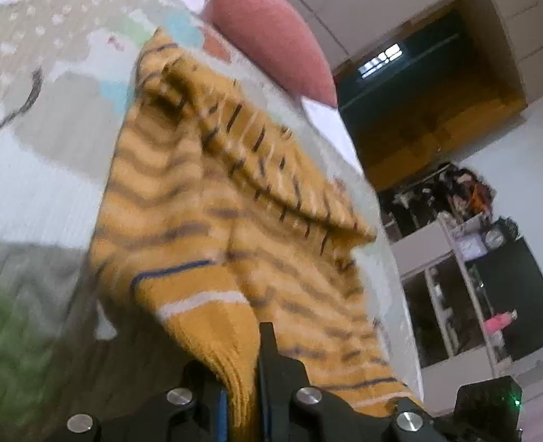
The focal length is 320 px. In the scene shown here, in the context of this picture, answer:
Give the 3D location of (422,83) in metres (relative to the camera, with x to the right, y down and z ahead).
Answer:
(1.721, -1.563, 3.141)

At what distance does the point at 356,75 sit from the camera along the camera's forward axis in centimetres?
315.1

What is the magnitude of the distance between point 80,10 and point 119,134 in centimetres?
20.6

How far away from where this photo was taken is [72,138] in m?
0.198

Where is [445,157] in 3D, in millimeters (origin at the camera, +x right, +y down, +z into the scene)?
(1619, -604, 2655)

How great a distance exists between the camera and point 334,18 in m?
1.972

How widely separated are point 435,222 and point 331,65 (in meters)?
1.368

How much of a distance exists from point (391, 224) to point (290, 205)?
8.165 feet

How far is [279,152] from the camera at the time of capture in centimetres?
41.1

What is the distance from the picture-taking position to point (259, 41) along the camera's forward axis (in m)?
0.656

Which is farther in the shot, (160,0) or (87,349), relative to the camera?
(160,0)

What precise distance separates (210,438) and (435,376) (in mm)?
1802

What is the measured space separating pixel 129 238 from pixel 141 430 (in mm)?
145

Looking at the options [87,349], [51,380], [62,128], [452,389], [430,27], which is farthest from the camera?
[430,27]

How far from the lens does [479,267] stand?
1874 mm

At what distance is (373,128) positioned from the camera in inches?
132.36

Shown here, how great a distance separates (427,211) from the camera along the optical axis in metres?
2.371

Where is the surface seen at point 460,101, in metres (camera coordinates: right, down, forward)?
(1.924, -1.239, 2.724)

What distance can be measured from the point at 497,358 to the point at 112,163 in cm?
195.5

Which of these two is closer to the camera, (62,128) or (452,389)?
(62,128)

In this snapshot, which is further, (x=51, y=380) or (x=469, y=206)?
(x=469, y=206)

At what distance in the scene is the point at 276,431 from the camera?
6.8 cm

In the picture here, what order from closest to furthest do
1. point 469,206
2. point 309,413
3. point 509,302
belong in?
point 309,413 → point 509,302 → point 469,206
